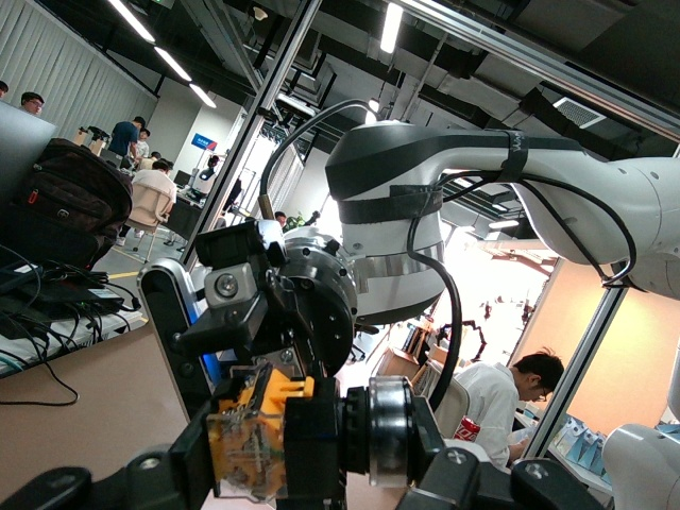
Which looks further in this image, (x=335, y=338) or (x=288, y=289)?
(x=335, y=338)

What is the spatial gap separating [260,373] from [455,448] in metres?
0.070

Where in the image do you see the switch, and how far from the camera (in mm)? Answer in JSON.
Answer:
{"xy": [250, 442], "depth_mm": 127}

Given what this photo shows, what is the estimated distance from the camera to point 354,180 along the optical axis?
360 mm

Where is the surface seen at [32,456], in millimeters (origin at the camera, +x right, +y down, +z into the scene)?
(-439, 278, 577)

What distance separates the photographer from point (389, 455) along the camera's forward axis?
126mm

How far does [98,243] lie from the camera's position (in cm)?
132.0

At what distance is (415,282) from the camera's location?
1.220 ft

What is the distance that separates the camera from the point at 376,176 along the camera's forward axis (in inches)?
13.97

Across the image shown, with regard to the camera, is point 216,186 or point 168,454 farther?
point 216,186

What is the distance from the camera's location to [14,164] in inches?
38.15

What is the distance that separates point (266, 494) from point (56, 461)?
63.5cm

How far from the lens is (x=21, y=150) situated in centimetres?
97.0

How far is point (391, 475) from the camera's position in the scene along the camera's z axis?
0.128 metres

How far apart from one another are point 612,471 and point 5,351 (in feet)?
3.692

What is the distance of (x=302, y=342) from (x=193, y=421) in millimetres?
80

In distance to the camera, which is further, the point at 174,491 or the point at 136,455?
the point at 136,455

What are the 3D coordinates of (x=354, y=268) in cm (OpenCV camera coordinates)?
(1.0, 0.8, 37.5)
